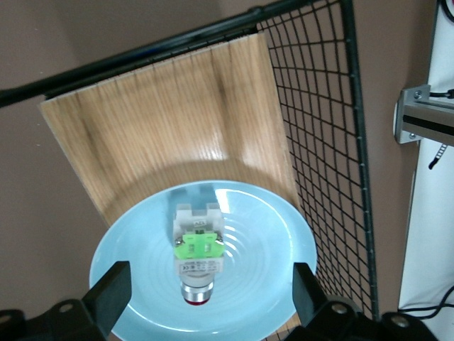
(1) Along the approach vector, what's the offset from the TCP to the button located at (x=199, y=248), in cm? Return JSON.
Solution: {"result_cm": 2.4}
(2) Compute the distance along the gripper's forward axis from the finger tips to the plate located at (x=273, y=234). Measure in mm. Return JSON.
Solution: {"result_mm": 68}
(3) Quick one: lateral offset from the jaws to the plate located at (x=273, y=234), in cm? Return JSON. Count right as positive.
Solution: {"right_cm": 4.7}
